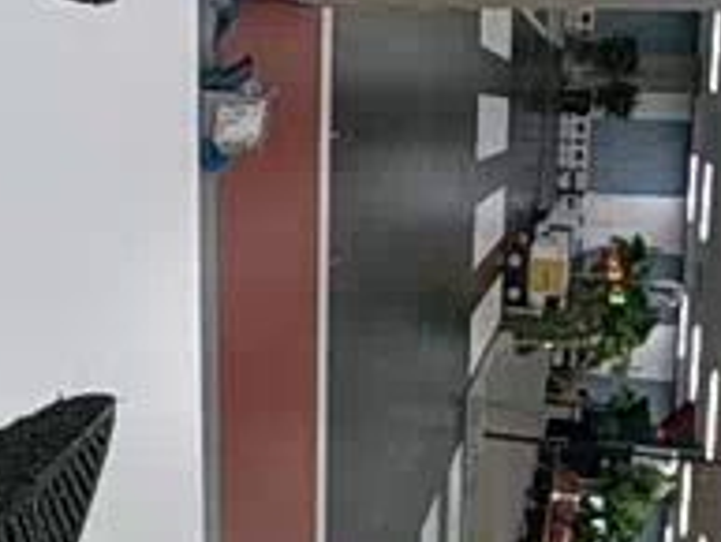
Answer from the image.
the spot at pixel [465, 226] camera depth: 6.2 m
the spot at pixel [338, 513] depth estimate: 3.7 m
foreground pick, the spot at pixel [435, 300] vs the spot at pixel [678, 65]: the spot at pixel [435, 300]
farther from lens, the spot at pixel [487, 28] or the spot at pixel [450, 117]: the spot at pixel [487, 28]
range the spot at pixel [450, 117] to the spot at pixel [435, 300]: 1.2 m
